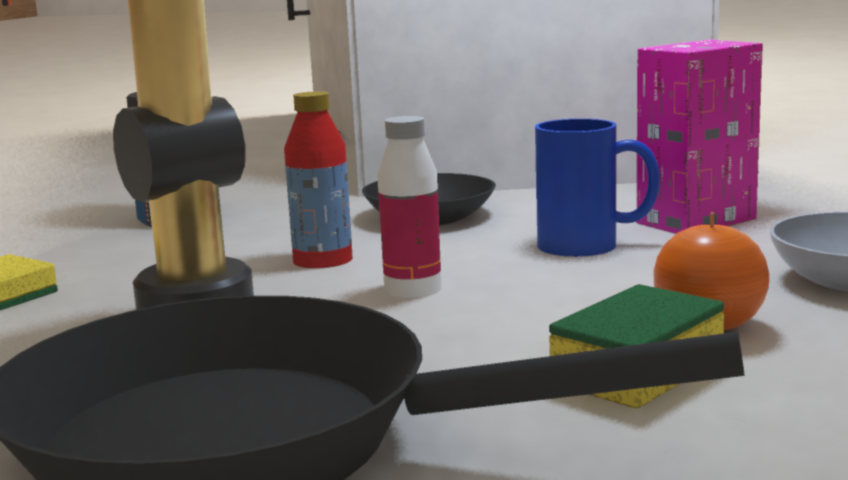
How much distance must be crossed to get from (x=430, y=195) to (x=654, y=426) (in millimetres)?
290

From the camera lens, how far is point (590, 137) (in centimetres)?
90.7

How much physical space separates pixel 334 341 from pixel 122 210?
0.562 m

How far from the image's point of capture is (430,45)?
114.7cm

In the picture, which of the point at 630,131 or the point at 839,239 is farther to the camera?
the point at 630,131

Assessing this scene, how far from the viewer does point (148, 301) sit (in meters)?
0.791

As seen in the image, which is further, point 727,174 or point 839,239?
point 727,174

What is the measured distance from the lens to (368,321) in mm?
681

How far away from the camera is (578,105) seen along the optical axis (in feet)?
3.835

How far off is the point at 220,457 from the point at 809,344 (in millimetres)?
410

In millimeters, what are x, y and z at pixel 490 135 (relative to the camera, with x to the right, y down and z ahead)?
(71, -112, 1174)

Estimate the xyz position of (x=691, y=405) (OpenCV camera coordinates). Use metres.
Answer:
(0.155, 0.096, 0.634)

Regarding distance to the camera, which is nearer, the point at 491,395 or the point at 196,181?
the point at 491,395

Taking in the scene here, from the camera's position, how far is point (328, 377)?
2.261 feet

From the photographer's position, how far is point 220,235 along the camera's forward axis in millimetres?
810

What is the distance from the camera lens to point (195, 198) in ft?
2.576

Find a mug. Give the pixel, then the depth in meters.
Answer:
(583,186), 0.917 meters

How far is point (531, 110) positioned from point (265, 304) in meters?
0.532
